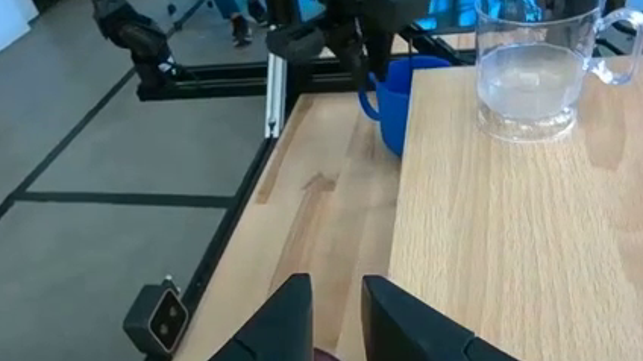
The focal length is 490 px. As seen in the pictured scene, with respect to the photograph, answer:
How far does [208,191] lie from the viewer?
2001mm

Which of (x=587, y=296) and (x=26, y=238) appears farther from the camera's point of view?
(x=26, y=238)

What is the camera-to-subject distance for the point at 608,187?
0.963 feet

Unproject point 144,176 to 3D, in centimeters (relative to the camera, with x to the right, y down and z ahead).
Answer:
(-78.4, -1.5, 216.6)

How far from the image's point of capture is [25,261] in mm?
1854

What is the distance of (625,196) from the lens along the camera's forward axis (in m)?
0.285

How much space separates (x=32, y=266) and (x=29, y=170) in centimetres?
74.4

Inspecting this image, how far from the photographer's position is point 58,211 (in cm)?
207.5

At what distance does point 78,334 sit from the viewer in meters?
1.533

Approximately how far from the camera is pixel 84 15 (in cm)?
401.0

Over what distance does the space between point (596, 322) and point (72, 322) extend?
1696 millimetres

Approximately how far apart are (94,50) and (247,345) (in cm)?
380.2

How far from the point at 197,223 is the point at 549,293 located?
1.720m

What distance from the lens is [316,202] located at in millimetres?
554

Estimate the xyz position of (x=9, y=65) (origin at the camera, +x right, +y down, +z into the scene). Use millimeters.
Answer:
(-2231, -818, 3483)

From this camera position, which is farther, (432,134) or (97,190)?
(97,190)
